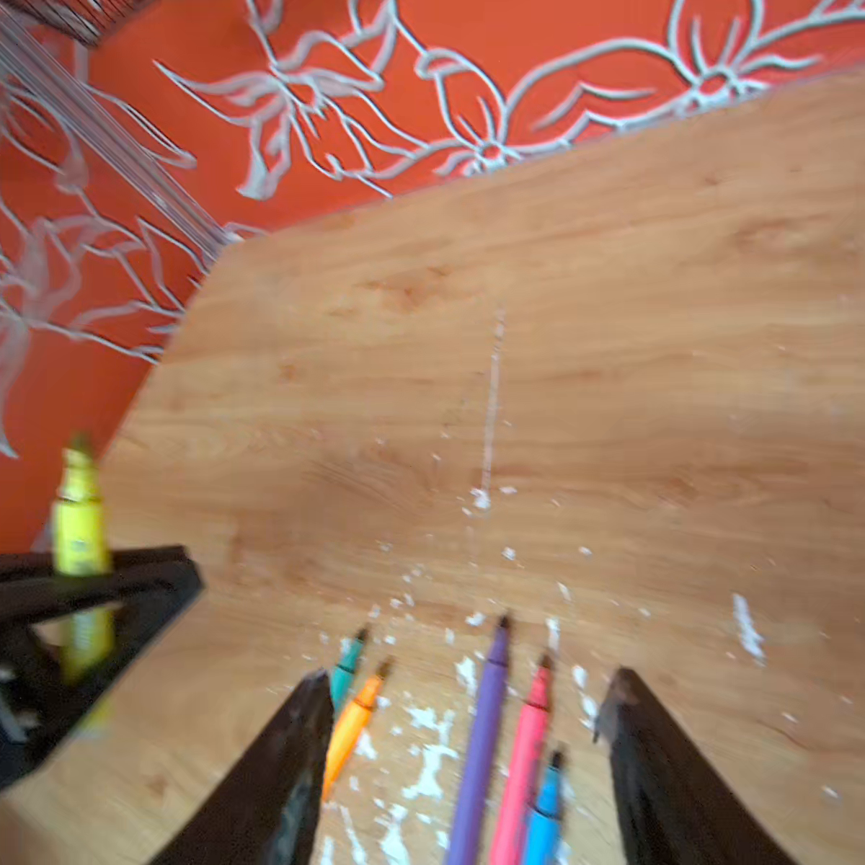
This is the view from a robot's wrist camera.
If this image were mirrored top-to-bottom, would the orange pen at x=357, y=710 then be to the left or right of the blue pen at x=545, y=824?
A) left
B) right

A) left

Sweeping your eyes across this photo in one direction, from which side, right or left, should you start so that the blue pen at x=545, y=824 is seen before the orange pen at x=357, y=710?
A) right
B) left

A) right

